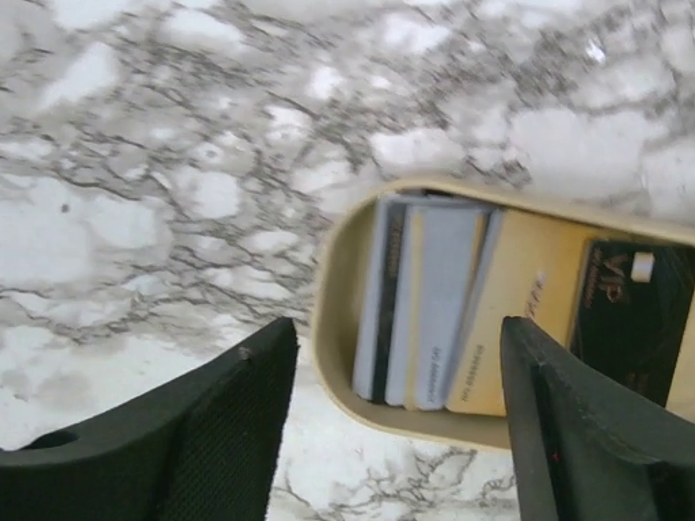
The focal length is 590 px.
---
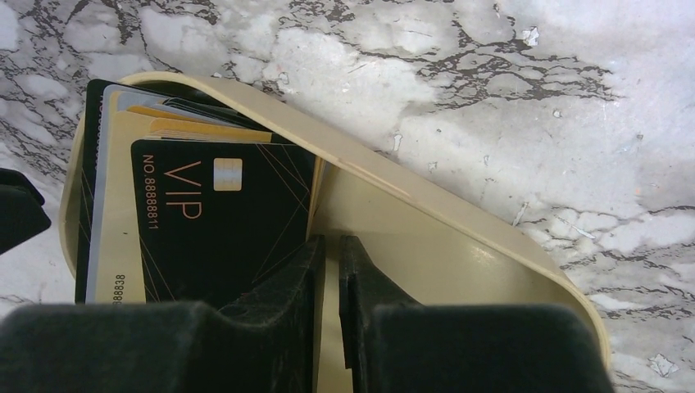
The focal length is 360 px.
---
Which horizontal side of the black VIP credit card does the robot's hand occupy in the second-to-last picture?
Left

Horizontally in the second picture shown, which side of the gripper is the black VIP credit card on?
Left

